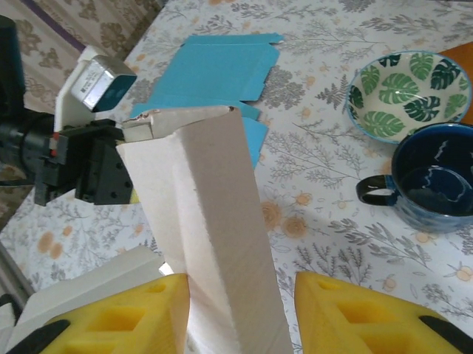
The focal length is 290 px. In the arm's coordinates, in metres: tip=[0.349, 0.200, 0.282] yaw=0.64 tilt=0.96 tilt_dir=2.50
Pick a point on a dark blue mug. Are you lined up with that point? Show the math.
Dark blue mug: pixel (436, 181)
Spot straight below the gripper: (242, 286)
Gap right in the picture ≈ 0.132 m
Gap up in the picture ≈ 0.124 m
Picture right, in the arm's axes = (cos(yaw), sin(yaw)) = (cos(0.64), sin(0.64)) = (0.802, 0.597)
Picture up, in the arm's axes = (-sin(yaw), cos(yaw)) = (-0.597, 0.802)
Move = gap right * picture right + gap up * picture up = 0.132 * (0.802, 0.597) + 0.124 * (-0.597, 0.802) = (0.032, 0.178) m
Goal = tip + move = (0.349, 0.200) + (0.032, 0.178) = (0.381, 0.378) m
Length of the move = sqrt(0.032^2 + 0.178^2) = 0.181 m
Lined up (within 0.02 m)? 0.181 >= 0.02, so no
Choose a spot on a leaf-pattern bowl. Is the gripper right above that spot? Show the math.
Leaf-pattern bowl: pixel (399, 96)
Spot straight below the gripper: (242, 286)
Gap right in the picture ≈ 0.124 m
Gap up in the picture ≈ 0.243 m
Picture right, in the arm's axes = (cos(yaw), sin(yaw)) = (cos(0.64), sin(0.64)) = (0.802, 0.597)
Picture up, in the arm's axes = (-sin(yaw), cos(yaw)) = (-0.597, 0.802)
Move = gap right * picture right + gap up * picture up = 0.124 * (0.802, 0.597) + 0.243 * (-0.597, 0.802) = (-0.046, 0.269) m
Goal = tip + move = (0.349, 0.200) + (-0.046, 0.269) = (0.303, 0.469) m
Length of the move = sqrt((-0.046)^2 + 0.269^2) = 0.273 m
Lined up (within 0.02 m)? 0.273 >= 0.02, so no
